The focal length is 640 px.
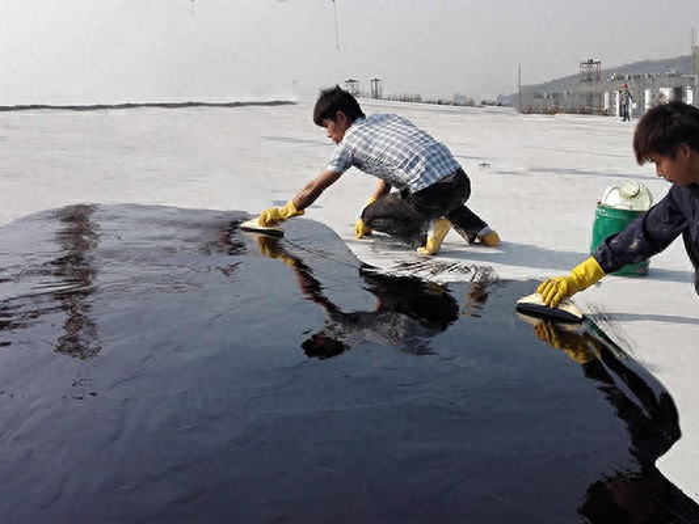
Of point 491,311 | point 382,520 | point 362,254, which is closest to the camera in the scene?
point 382,520

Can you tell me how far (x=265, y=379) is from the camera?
2197 millimetres

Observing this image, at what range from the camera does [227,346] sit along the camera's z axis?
248 cm

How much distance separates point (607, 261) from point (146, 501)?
2112 mm

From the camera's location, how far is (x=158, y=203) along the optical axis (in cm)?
508

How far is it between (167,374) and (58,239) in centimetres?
222

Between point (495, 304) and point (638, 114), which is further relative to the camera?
point (638, 114)

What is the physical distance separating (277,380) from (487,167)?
16.4 feet

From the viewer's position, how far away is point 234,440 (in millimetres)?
1803

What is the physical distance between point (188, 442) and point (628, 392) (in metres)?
1.46

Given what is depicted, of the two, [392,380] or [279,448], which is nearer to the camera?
[279,448]

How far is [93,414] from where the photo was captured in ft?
6.34

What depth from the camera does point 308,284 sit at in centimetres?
335

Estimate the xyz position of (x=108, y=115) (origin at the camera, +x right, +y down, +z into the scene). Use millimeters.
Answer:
(-3375, -2045, 8941)

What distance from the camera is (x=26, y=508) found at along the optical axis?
152 cm

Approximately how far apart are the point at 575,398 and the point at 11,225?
146 inches

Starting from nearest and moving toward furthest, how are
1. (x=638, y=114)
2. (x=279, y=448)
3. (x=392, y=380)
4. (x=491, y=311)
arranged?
(x=279, y=448)
(x=392, y=380)
(x=491, y=311)
(x=638, y=114)

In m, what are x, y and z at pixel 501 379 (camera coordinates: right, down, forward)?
(0.53, 0.41, 2.26)

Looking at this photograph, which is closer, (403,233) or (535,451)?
(535,451)

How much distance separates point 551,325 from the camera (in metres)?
2.81

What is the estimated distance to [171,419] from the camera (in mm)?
1908

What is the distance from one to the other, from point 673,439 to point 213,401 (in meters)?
1.40

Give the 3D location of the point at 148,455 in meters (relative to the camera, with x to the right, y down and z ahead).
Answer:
(-0.54, 0.52, 1.73)
